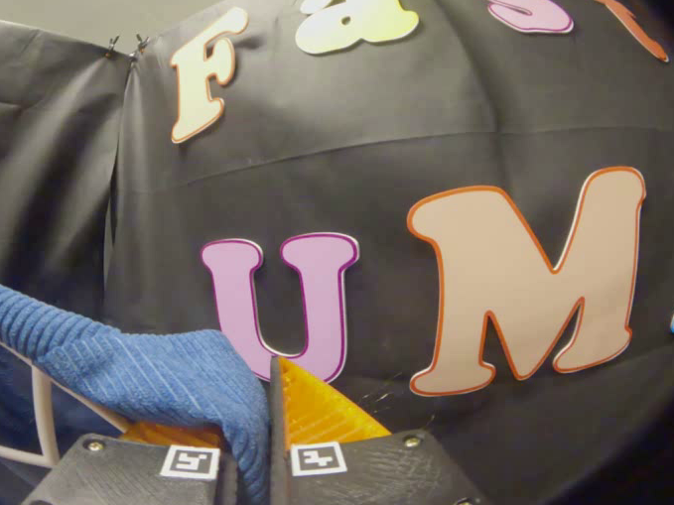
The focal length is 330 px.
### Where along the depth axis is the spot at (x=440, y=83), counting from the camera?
Close to 37.9 cm.

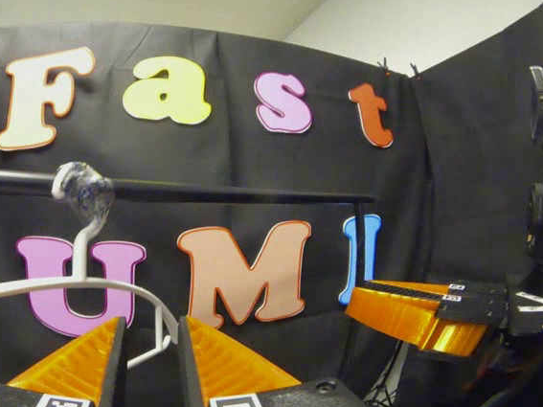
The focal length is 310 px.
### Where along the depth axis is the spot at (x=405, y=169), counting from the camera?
Close to 103.4 cm.

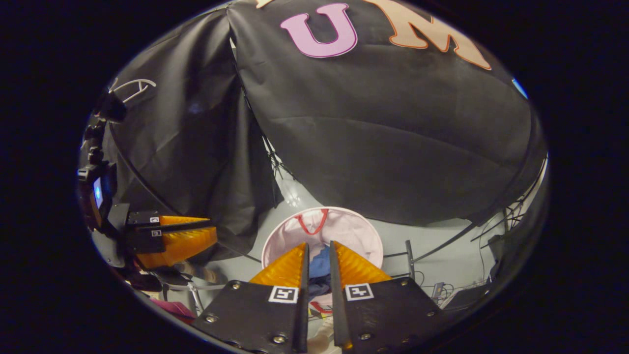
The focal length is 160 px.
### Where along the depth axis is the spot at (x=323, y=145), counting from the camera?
Close to 62.5 cm.

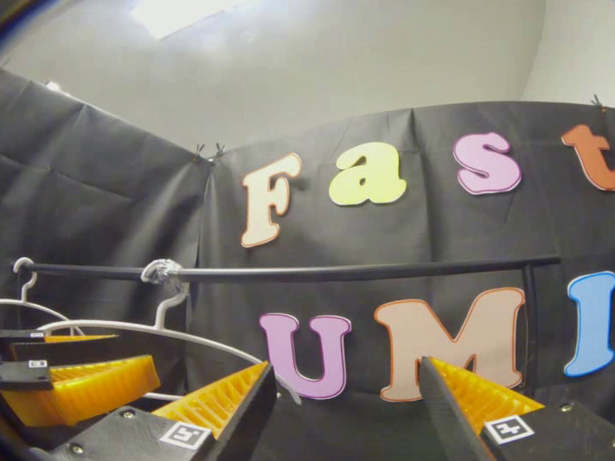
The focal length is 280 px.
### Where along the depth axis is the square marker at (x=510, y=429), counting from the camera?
Close to 4.6 cm.

